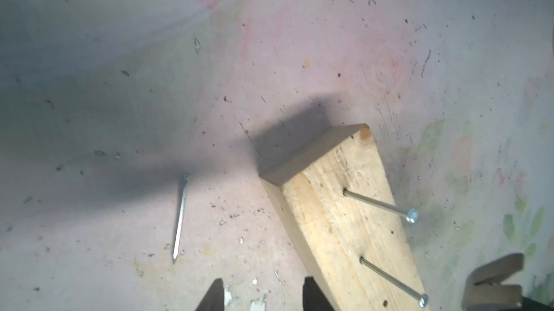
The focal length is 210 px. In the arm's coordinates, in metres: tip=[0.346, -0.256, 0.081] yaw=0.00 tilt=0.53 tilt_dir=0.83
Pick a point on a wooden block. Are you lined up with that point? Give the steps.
Wooden block: at (337, 229)
Spot straight below the gripper: (230, 227)
Gap right in the image ≈ 0.067 m
Gap up in the image ≈ 0.003 m
Image right, in the arm's axes = (cos(yaw), sin(yaw)) = (cos(0.00), sin(0.00)) = (1.000, 0.000)
Image up, in the arm's axes = (-sin(yaw), cos(yaw)) = (0.000, 1.000)
Move = gap right · image right + gap up · image up = 0.067 · (1.000, 0.000) + 0.003 · (0.000, 1.000) = (0.067, 0.003) m
Target = tip + move = (0.346, -0.256) + (0.067, 0.003) = (0.413, -0.253) m
Length of the move = √(0.067² + 0.003²) = 0.067 m
Lined up (within 0.02 m)? 0.067 ≥ 0.02, so no
